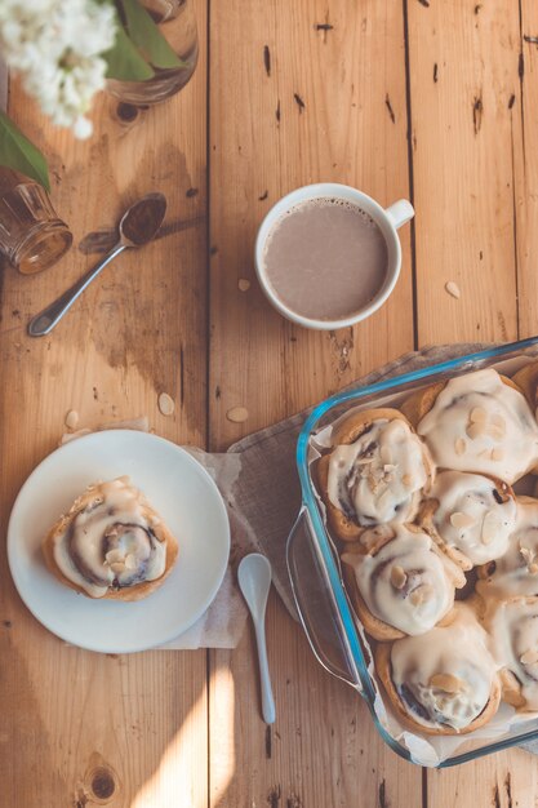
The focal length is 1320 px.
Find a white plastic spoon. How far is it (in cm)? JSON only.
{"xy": [257, 607], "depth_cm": 89.6}
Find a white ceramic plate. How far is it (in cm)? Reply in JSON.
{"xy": [168, 500], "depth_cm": 89.5}
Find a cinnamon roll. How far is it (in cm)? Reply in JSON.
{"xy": [373, 473], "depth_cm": 83.0}
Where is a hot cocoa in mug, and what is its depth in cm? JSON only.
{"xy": [329, 254], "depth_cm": 88.5}
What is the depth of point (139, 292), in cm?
92.1
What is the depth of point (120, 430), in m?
0.889
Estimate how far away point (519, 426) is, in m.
0.849
